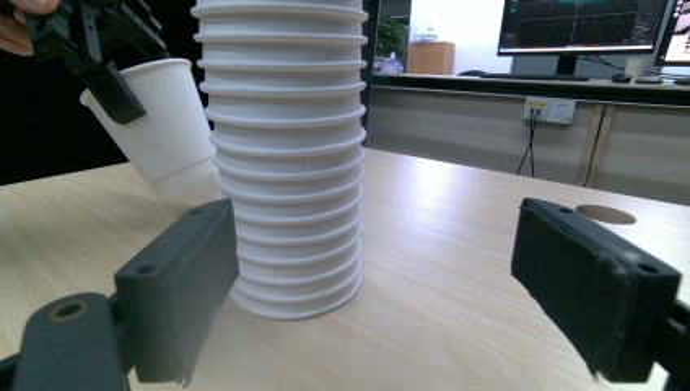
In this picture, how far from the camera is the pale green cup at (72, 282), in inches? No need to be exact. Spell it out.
no pale green cup in this image
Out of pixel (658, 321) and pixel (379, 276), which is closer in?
pixel (658, 321)
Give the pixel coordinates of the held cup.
(161, 123)
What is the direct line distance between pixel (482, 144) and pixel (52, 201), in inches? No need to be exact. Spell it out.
sixty inches
